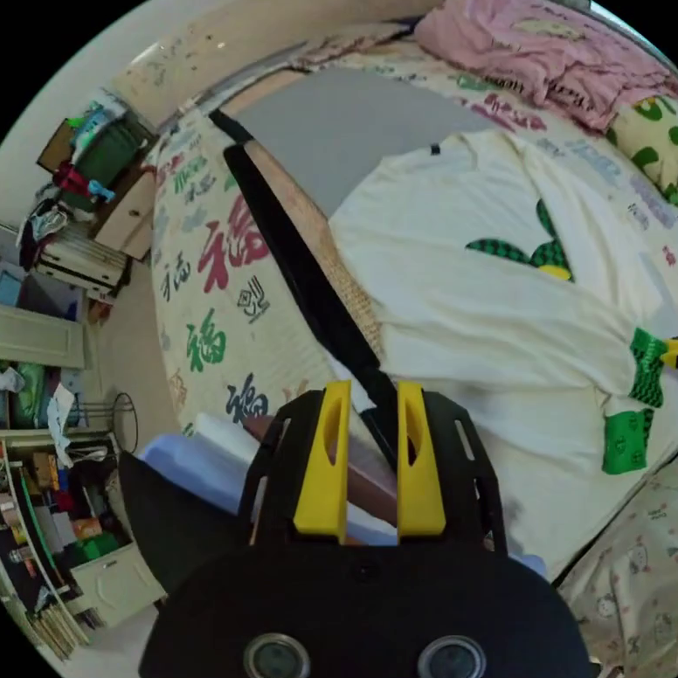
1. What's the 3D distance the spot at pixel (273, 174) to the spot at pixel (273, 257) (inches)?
12.0 inches
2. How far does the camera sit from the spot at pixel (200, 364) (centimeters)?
53.0 centimeters
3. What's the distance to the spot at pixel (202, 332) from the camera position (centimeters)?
54.6 centimeters
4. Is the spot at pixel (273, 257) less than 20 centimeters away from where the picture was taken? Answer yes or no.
no
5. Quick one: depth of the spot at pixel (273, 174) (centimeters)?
59.2 centimeters
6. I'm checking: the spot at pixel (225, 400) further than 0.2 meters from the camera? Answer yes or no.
yes
